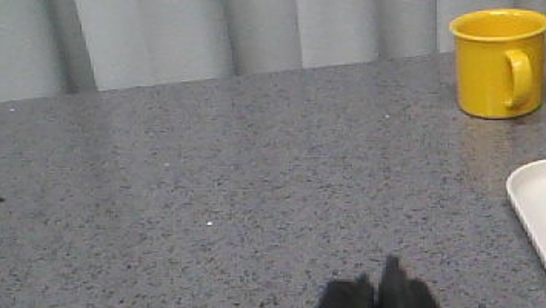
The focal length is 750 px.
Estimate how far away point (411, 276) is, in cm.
40.2
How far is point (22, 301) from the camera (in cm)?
41.9
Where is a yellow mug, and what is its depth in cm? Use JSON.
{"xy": [499, 42], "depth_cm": 55.0}
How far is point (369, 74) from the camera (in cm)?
70.3
